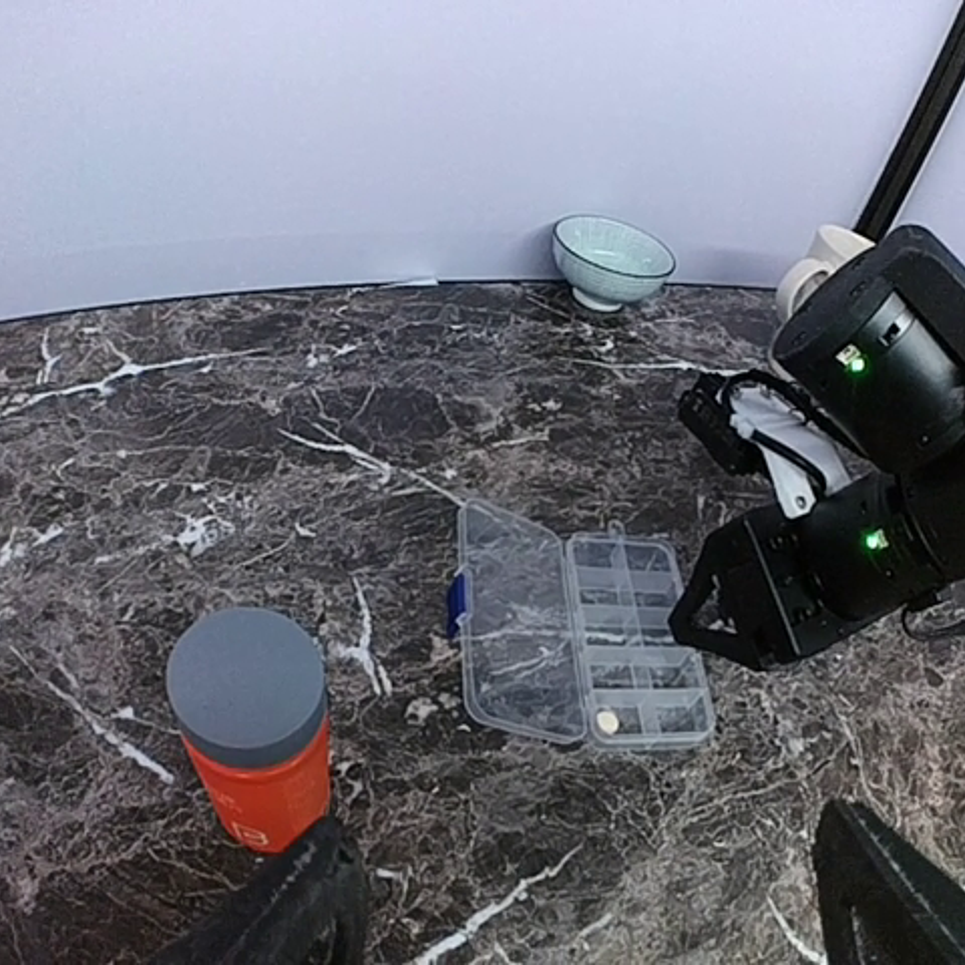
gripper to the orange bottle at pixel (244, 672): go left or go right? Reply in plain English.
The lateral correction needed for the orange bottle at pixel (244, 672) is to the left.
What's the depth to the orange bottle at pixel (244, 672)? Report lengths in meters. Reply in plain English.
The orange bottle at pixel (244, 672) is at a depth of 0.190 m.
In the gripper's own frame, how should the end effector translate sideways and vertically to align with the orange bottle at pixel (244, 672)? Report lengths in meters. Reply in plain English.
Aligning the claw with the orange bottle at pixel (244, 672) in the gripper's own frame takes 0.105 m to the left and 0.043 m down.
